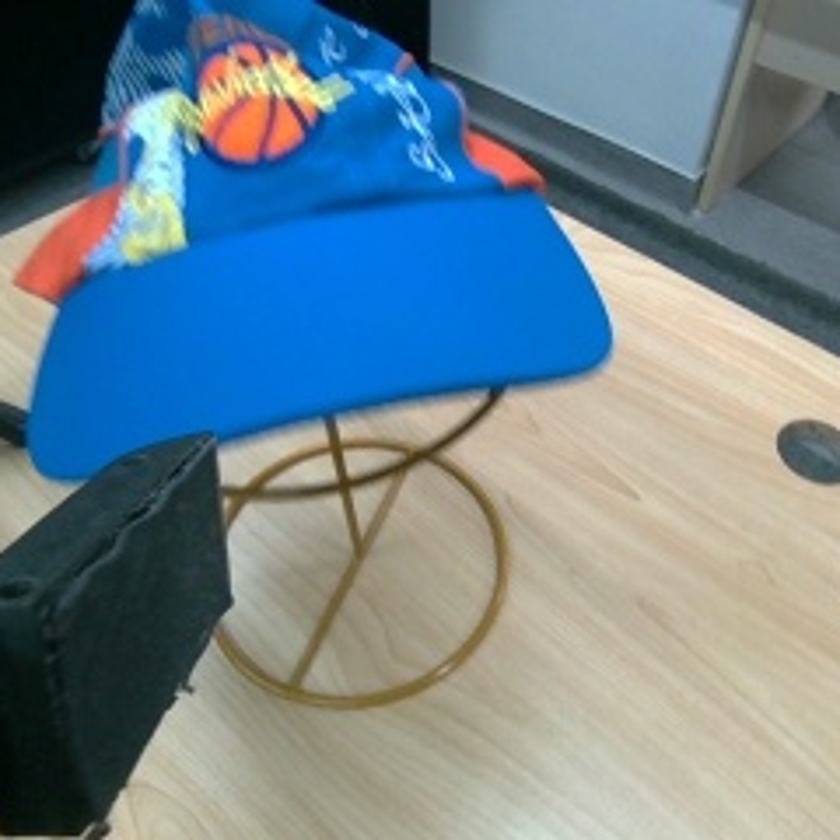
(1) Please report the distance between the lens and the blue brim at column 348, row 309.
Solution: About 170 mm from the camera.
